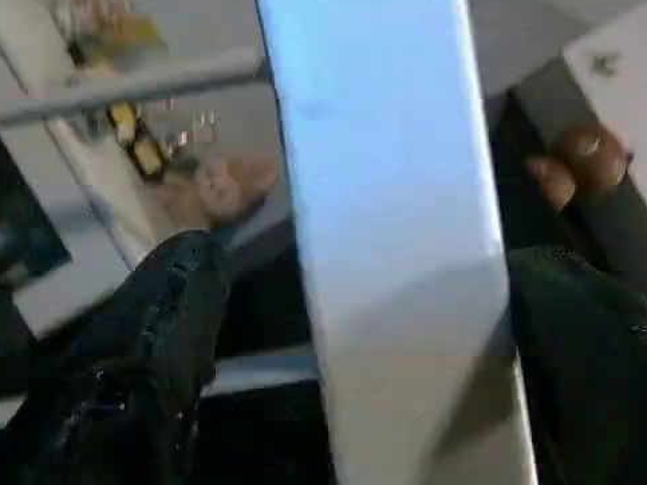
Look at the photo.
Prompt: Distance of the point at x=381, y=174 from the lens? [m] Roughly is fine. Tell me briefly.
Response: Depth: 0.09 meters.

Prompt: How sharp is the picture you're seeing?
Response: It is quite blurry, especially in the background, with little fine detail.

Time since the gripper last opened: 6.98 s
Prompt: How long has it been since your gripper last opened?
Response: It has been 6.98 s since my gripper last opened.

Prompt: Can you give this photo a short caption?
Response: A pale, flat-faced bar stands between two dark gripper fingers, with a cluttered, blurry background.

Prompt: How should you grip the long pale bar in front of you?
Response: Squarely, by its two long sides.

